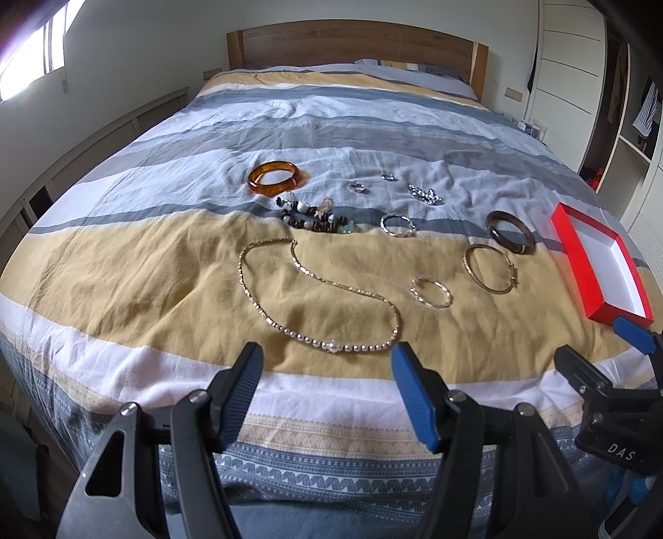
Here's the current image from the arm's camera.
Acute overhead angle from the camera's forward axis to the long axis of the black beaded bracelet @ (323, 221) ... 63°
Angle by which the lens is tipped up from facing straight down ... 41°
